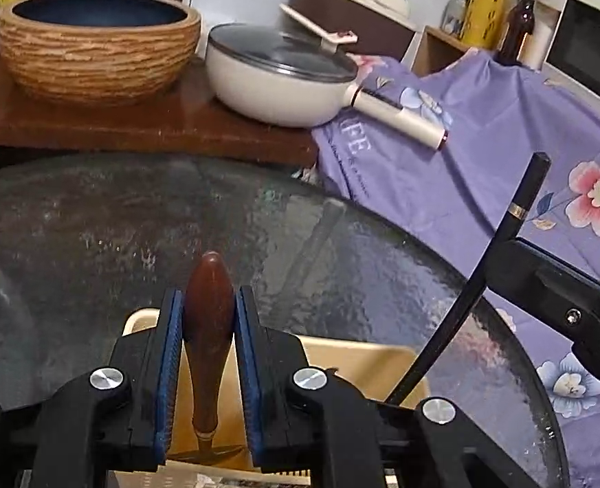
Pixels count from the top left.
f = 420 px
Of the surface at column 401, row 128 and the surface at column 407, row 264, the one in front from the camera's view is the surface at column 407, row 264.
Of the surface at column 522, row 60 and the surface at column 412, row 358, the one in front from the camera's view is the surface at column 412, row 358.
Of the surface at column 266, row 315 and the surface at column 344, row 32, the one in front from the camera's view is the surface at column 266, row 315.
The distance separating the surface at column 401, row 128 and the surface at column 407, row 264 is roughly 0.281 m.
